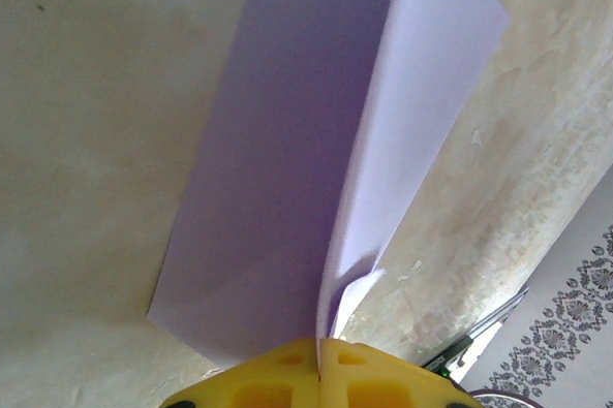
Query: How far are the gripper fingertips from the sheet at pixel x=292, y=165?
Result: 0.046 meters
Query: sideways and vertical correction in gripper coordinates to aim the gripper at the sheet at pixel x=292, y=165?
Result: left: 0.007 meters; up: 0.039 meters
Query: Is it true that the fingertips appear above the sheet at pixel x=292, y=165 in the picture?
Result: no
